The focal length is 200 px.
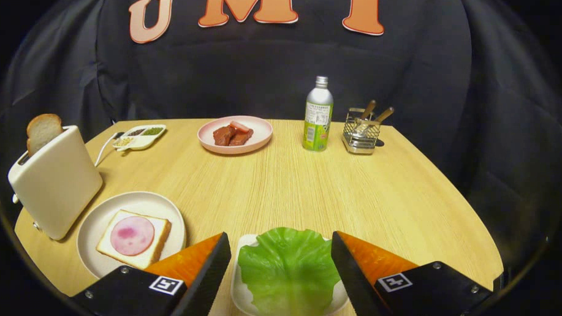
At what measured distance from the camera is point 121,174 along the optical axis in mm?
371

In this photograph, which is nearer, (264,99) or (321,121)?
(321,121)

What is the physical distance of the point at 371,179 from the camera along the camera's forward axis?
40.3cm

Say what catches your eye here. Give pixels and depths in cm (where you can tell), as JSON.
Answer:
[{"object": "small white tray", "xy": [240, 294], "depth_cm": 17.7}, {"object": "bottle", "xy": [318, 116], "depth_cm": 45.4}, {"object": "white plate", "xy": [94, 227]}, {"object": "small divided dish", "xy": [140, 136], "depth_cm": 51.0}, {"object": "wire caddy", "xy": [362, 131]}, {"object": "table", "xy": [281, 184], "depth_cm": 38.6}]

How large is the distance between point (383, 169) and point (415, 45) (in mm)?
619

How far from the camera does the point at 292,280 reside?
0.640 feet

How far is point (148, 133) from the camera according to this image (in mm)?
538

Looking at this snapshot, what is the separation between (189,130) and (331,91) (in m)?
0.536

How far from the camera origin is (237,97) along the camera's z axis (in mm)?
747

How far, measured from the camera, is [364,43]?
1.888 ft

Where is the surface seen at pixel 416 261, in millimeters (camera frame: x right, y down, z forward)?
(203, 180, 210)

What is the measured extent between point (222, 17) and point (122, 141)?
1.995 feet

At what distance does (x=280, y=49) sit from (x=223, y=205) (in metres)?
0.623

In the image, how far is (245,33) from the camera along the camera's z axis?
0.590m

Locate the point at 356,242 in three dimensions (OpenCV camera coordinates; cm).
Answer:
(5.2, 6.7, 12.1)

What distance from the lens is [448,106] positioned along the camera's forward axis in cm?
62.6

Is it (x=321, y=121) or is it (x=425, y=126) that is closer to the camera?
(x=321, y=121)

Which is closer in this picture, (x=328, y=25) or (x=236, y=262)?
(x=236, y=262)
